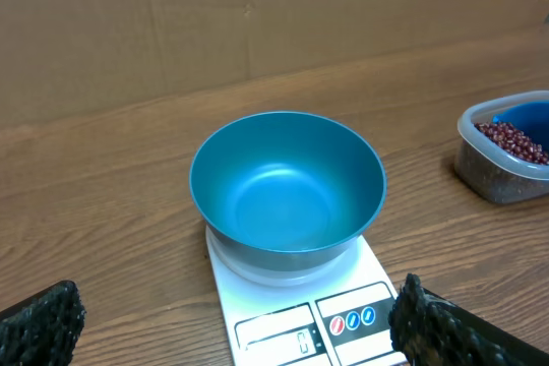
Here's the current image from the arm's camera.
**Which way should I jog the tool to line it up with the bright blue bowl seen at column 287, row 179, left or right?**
right

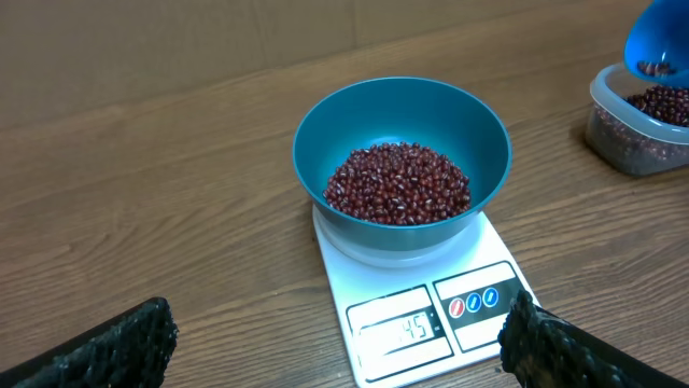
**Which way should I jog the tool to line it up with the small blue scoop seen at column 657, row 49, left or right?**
right

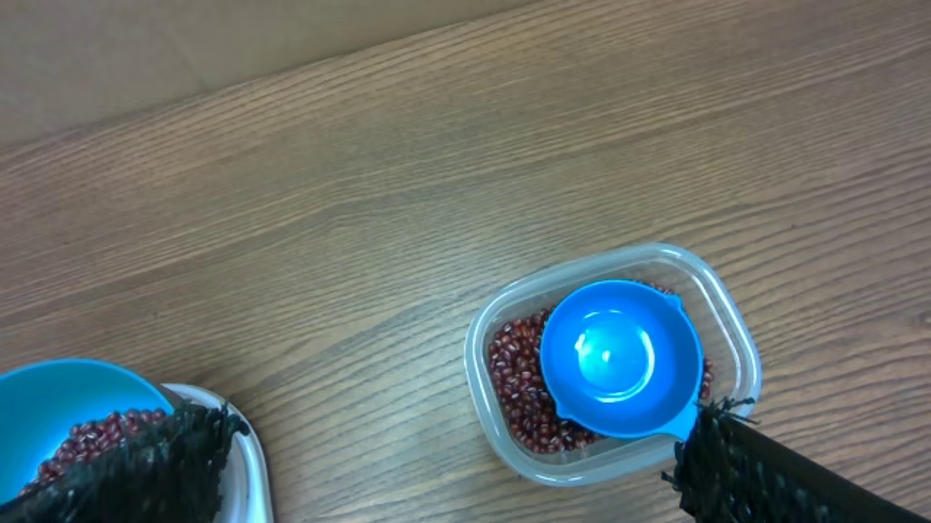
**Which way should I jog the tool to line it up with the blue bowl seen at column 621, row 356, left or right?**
right

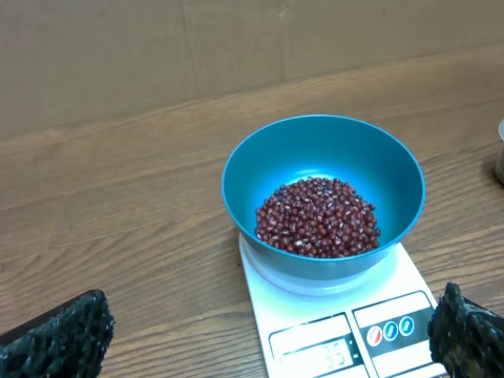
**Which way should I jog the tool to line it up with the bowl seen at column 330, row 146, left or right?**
right

